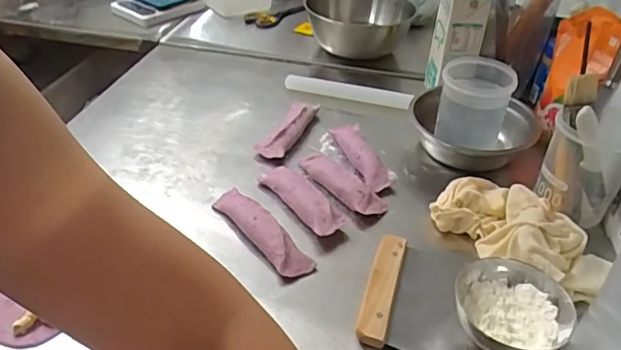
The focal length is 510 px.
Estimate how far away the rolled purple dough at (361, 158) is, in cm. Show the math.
Endpoints: (339, 126), (386, 188)
Real size ≈ 11.5 cm
Apparent size = √((386 − 339)² + (188 − 126)²) = 78 px
Distance from the camera = focal length × real size / apparent size = 510 × 11.5 / 78 = 75.2 cm
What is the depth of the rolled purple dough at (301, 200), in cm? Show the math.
Endpoints: (272, 169), (337, 229)
Real size ≈ 11.8 cm
Apparent size = √((337 − 272)² + (229 − 169)²) = 88 px
Distance from the camera = focal length × real size / apparent size = 510 × 11.8 / 88 = 68.4 cm
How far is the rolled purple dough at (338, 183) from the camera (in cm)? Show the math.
Endpoints: (308, 155), (381, 214)
Real size ≈ 13.1 cm
Apparent size = √((381 − 308)² + (214 − 155)²) = 94 px
Distance from the camera = focal length × real size / apparent size = 510 × 13.1 / 94 = 71.1 cm
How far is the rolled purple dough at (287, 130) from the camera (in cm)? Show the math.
Endpoints: (311, 104), (263, 157)
Real size ≈ 11.3 cm
Apparent size = √((311 − 263)² + (157 − 104)²) = 72 px
Distance from the camera = focal length × real size / apparent size = 510 × 11.3 / 72 = 80.0 cm
